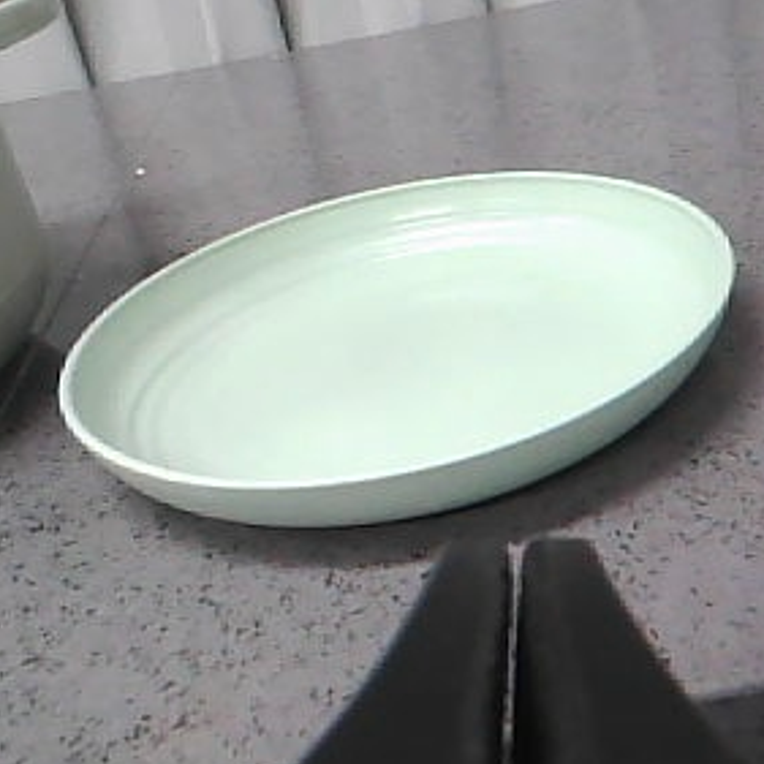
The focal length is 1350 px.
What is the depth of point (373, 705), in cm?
8.8
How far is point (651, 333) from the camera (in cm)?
39.3
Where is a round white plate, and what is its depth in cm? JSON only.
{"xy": [398, 352], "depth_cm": 42.2}
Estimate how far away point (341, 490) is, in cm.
31.4
